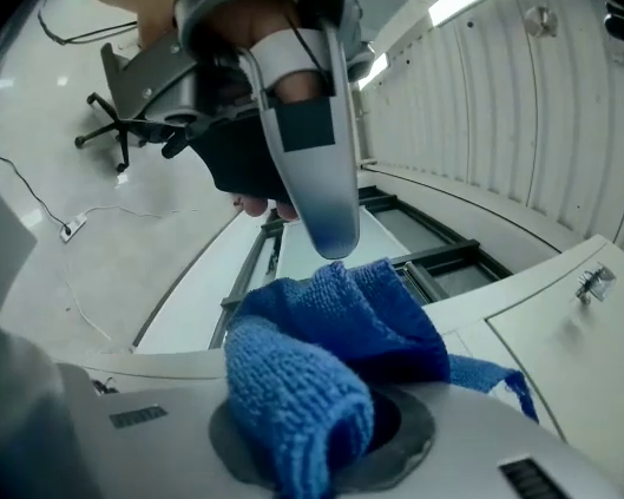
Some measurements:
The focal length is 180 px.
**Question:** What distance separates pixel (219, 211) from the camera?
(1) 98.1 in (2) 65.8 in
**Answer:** 1

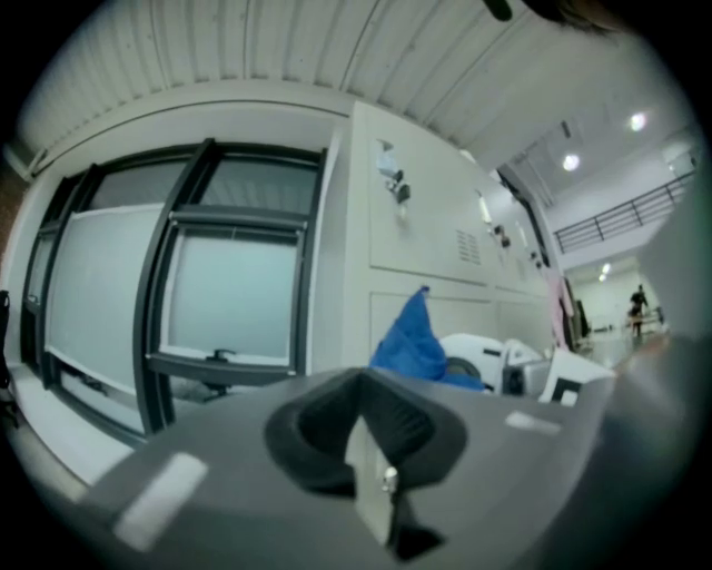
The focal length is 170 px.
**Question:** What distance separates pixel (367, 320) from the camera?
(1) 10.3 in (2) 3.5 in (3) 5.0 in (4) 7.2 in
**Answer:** 4

